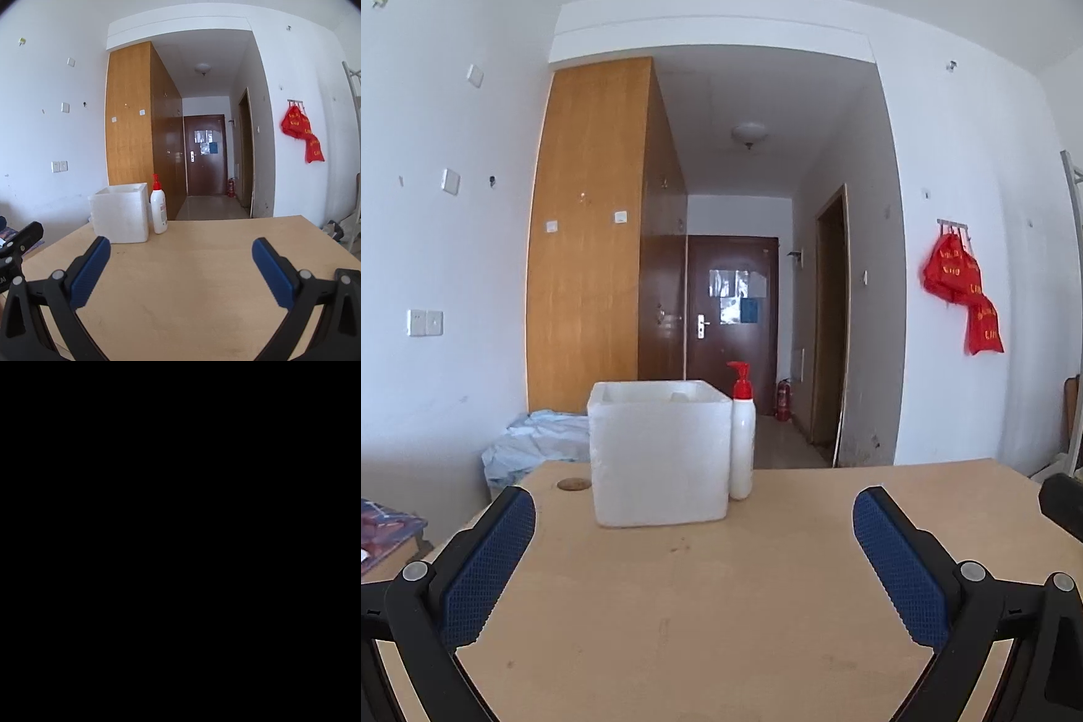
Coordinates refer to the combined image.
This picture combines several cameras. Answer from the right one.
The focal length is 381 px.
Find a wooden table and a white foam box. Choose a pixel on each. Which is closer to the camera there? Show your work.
Wooden table: pixel (722, 598), depth ≈ 31.3 cm
White foam box: pixel (660, 453), depth ≈ 43.5 cm
Depths: 31.3 < 43.5
Closer to the camera: wooden table
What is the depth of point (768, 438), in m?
3.35
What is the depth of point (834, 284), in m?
2.94
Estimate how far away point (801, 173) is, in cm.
317.6
